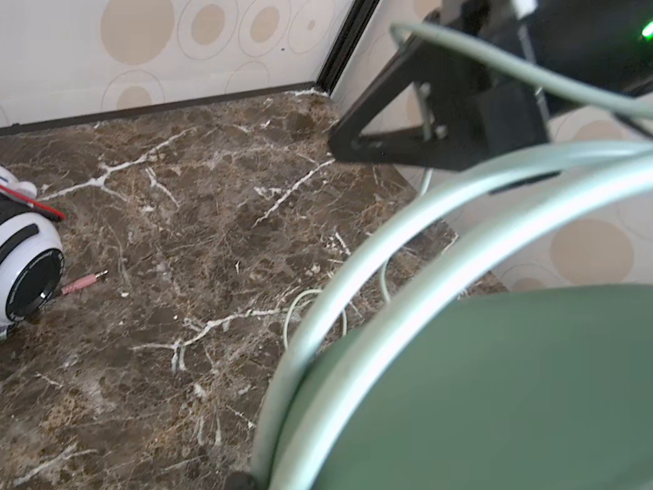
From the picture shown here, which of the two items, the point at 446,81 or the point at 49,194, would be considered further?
the point at 49,194

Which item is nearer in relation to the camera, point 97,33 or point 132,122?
point 97,33

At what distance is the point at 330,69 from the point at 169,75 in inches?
14.29

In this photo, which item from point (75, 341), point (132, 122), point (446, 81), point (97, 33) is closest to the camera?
point (446, 81)

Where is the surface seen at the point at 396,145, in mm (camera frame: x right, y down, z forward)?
(35, -49, 233)

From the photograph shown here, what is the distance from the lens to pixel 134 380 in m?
0.367

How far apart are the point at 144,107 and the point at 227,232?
0.240 meters

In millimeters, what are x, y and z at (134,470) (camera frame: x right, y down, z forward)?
(-162, 176, 327)

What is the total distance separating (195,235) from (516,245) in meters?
0.466

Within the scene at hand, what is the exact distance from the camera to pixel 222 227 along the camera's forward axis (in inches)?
20.50

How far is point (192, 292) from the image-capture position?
44.8 cm

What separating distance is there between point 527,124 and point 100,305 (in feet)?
1.255

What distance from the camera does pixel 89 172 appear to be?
47.1 centimetres

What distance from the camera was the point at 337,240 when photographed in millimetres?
607

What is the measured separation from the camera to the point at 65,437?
12.42 inches

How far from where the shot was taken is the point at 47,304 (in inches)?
14.40

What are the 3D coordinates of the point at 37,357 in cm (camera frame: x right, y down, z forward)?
(-25.8, 9.3, 33.7)

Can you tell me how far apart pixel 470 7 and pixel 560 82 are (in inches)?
2.08

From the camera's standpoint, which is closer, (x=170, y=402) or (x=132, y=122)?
(x=170, y=402)

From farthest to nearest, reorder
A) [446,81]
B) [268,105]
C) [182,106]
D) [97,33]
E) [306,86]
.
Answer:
[306,86], [268,105], [182,106], [97,33], [446,81]

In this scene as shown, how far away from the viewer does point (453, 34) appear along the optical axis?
186 mm

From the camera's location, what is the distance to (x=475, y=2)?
19.9cm
